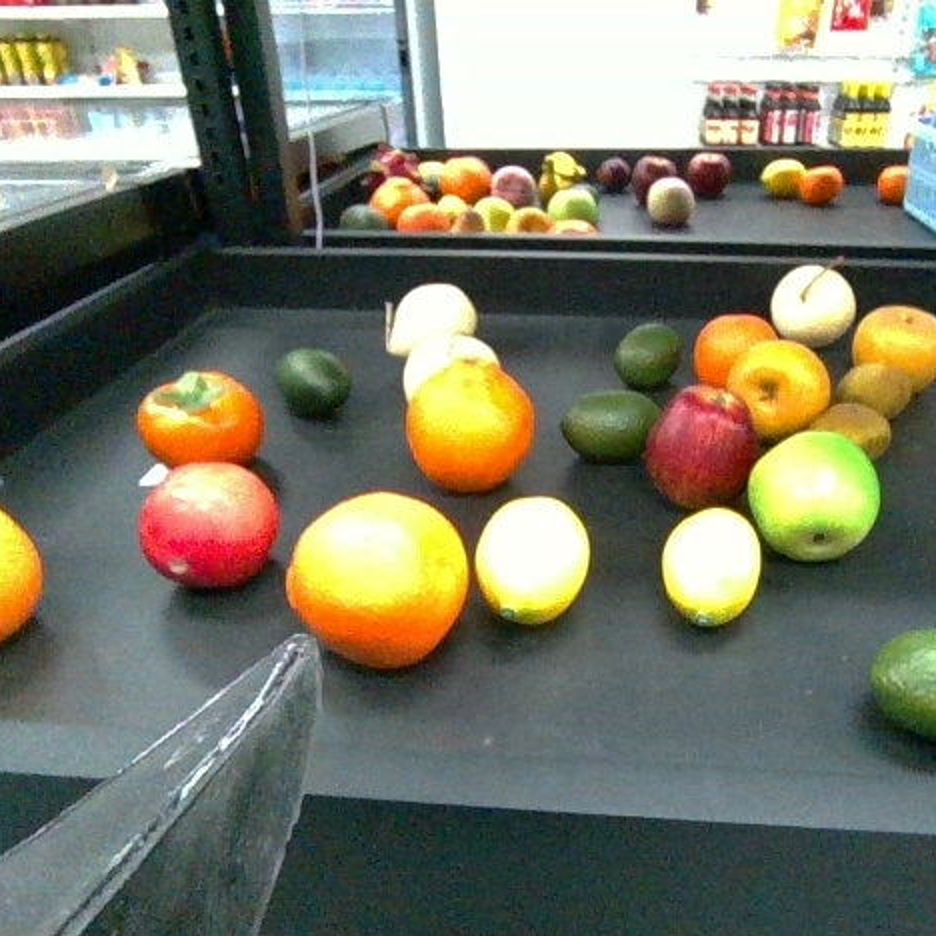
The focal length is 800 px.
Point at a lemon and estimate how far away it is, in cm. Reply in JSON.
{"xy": [533, 559], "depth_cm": 47.1}
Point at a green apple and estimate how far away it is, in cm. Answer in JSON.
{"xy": [813, 495], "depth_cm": 51.9}
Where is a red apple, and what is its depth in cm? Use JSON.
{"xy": [701, 445], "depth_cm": 57.5}
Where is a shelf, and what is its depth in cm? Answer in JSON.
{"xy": [595, 721], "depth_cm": 42.5}
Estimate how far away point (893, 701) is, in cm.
40.5
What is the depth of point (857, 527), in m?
0.526
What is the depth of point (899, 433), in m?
0.731
